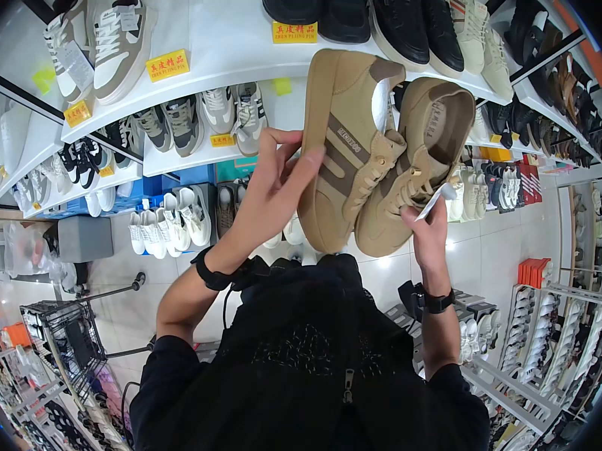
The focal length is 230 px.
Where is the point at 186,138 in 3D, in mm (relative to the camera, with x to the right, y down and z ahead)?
(-357, -272, 624)

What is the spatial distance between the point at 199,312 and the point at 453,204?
1209mm

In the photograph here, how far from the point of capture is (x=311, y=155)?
0.724ft

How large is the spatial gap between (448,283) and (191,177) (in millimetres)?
1079

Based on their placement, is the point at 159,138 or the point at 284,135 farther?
the point at 159,138

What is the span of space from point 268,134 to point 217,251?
0.474ft

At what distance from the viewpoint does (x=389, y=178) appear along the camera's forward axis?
0.260 meters

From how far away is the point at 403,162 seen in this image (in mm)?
239

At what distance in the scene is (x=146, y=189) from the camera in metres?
1.014

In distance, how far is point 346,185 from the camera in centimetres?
25.1

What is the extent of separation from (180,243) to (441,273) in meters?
0.977

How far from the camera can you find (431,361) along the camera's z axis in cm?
34.1

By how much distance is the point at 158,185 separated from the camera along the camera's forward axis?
3.860 ft

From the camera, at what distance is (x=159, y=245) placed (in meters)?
1.028

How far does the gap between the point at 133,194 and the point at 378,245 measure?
1.217m

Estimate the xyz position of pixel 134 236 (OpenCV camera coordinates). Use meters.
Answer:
(-0.957, 0.063, 1.083)

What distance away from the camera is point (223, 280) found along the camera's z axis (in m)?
0.292

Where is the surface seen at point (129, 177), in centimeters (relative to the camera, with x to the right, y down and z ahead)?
(-64.4, -18.2, 68.3)

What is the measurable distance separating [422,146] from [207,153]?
64.7cm
